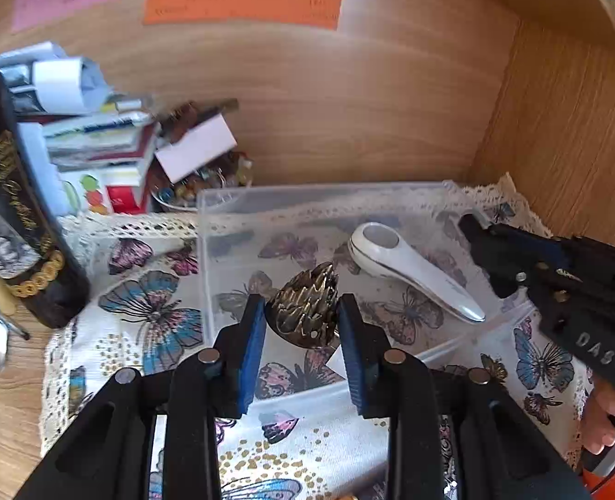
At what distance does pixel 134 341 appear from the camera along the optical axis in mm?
171

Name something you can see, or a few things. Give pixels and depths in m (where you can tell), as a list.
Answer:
- spiky bronze metal cone (305, 309): 0.113 m
- butterfly-print lace-edged cloth (151, 302)
- clear plastic rectangular bin (229, 220)

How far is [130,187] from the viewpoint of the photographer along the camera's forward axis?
0.196 metres

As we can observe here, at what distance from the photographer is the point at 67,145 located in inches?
5.30

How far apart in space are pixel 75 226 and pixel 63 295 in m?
0.058

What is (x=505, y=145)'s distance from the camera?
0.362 meters

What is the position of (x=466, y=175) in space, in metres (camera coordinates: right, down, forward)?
(0.303, -0.136, 0.462)

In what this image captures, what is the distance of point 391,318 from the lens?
227 mm

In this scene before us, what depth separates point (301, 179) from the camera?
370 millimetres

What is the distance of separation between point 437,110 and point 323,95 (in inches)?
7.21

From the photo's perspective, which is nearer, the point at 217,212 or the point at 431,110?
the point at 217,212

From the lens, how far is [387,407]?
0.214 feet

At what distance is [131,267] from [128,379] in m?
0.181

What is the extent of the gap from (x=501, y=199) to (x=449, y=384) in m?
0.434

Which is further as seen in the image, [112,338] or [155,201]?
[155,201]

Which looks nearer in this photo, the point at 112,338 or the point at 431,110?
the point at 112,338

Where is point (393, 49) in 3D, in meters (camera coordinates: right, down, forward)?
(0.107, -0.242, 0.270)

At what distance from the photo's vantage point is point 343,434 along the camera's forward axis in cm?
15.4
